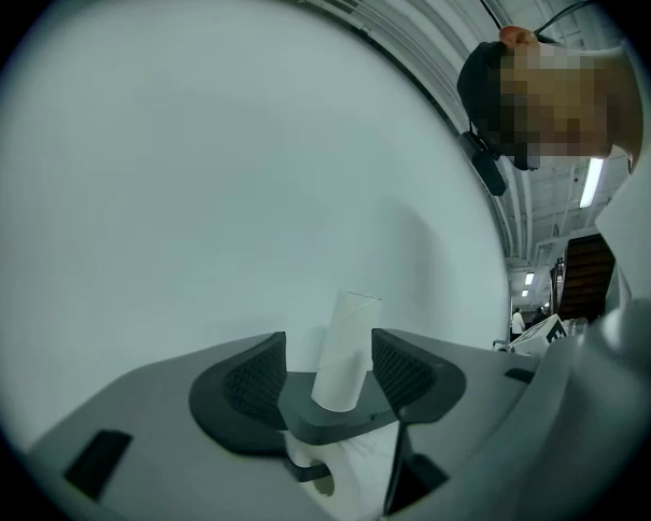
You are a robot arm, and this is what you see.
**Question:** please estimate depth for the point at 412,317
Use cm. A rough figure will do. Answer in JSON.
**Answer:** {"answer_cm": 28}

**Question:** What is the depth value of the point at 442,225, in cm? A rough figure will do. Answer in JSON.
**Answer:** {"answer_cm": 38}

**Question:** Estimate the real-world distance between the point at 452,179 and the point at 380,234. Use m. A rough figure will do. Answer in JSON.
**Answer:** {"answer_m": 0.47}

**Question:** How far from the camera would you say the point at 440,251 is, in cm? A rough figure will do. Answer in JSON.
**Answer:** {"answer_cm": 36}

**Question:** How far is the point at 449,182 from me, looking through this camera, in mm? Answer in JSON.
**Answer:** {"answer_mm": 428}

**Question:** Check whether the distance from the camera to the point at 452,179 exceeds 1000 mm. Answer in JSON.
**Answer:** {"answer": false}

